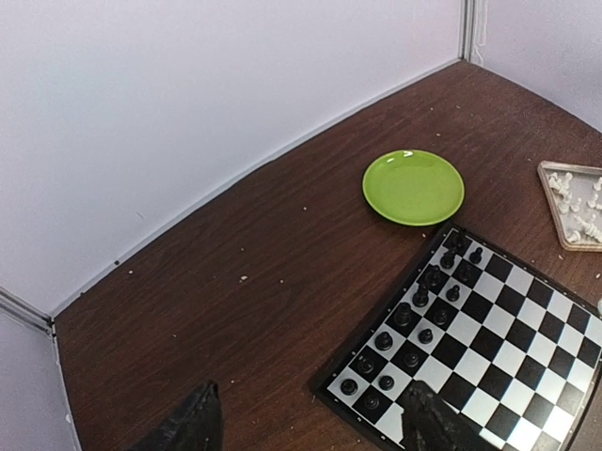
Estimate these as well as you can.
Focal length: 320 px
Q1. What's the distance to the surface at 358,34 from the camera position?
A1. 51.3 centimeters

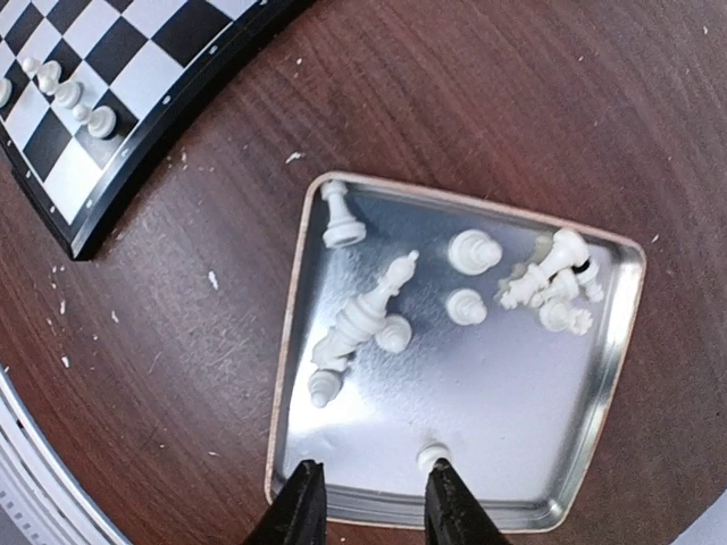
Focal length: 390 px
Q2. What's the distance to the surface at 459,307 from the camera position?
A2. 16.6 centimeters

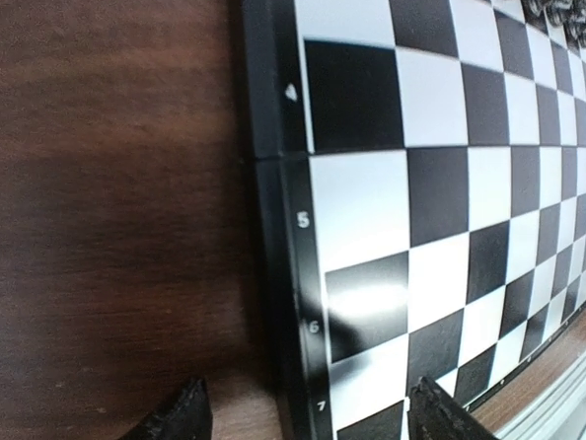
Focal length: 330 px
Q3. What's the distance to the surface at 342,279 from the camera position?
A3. 9.4 centimeters

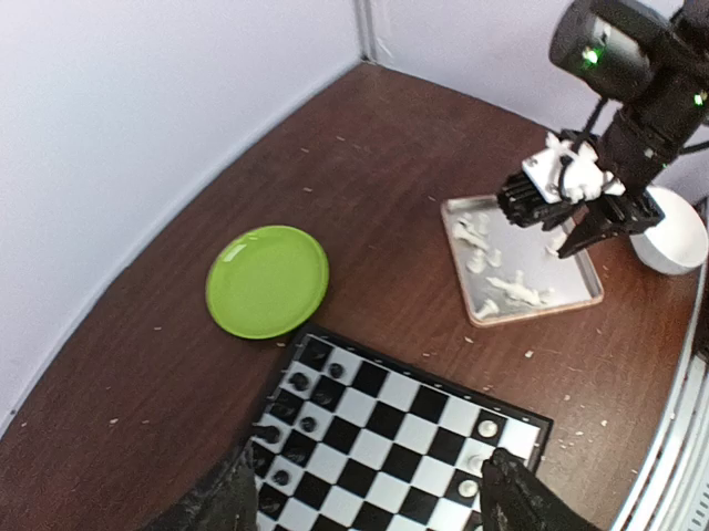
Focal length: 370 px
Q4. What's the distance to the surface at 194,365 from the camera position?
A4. 40.4 centimeters

